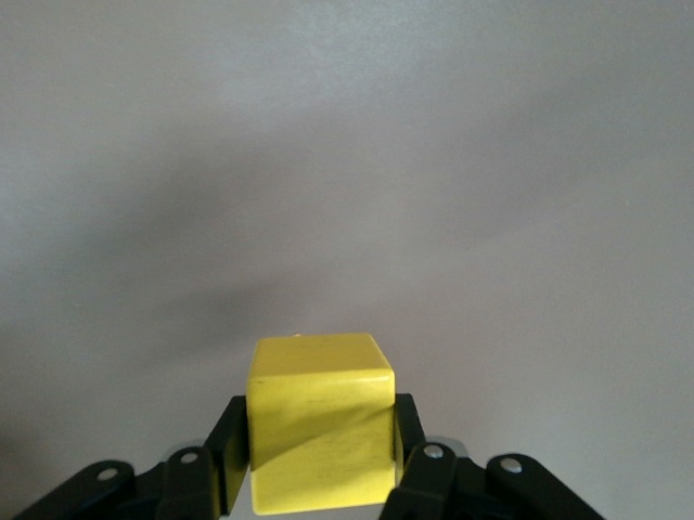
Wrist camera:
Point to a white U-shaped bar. White U-shaped bar not found
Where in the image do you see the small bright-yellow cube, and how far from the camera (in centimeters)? (321, 421), 14 centimeters
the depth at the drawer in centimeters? No drawer in view
